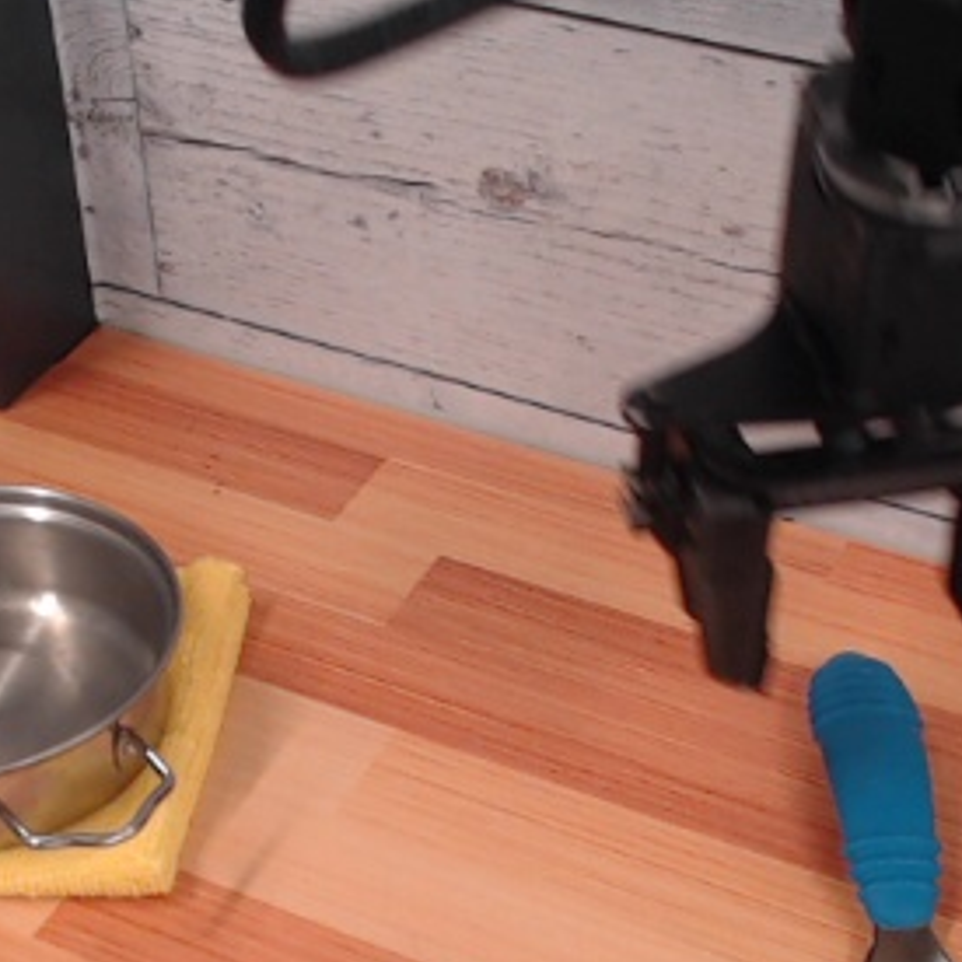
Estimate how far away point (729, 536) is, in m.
0.39
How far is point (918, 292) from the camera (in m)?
0.36
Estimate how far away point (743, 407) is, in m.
0.38
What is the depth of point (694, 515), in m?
0.40
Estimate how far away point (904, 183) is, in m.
0.35
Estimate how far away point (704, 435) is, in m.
0.39
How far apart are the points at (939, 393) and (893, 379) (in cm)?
1.0
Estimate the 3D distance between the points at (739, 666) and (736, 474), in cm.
4.4
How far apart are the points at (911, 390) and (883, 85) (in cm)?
5.6
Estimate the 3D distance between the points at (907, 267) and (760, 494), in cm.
5.1
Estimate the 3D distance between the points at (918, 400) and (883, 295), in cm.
2.5
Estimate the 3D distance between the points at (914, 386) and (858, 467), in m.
0.02
